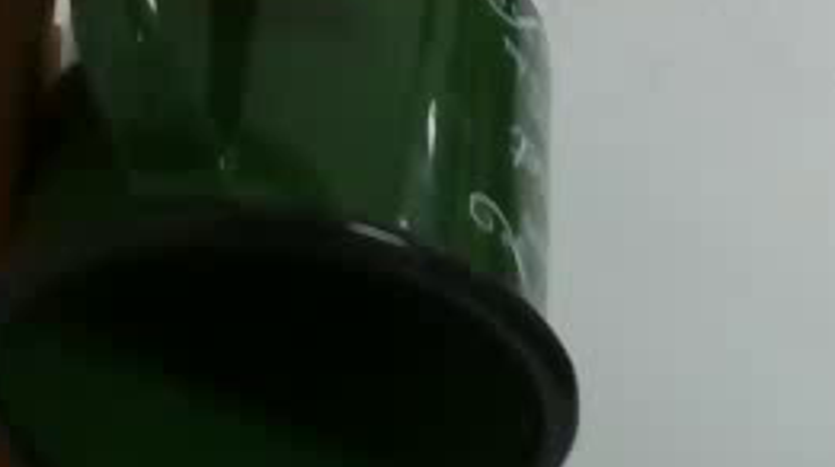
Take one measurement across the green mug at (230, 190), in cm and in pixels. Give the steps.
Actual size ≈ 7.3 cm
Edges: (48, 146), (546, 267)
Size in pixels = √((546 − 48)² + (267 − 146)²) = 512 px
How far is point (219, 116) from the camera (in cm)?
25.7
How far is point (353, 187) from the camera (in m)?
0.26
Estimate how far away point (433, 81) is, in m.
0.28
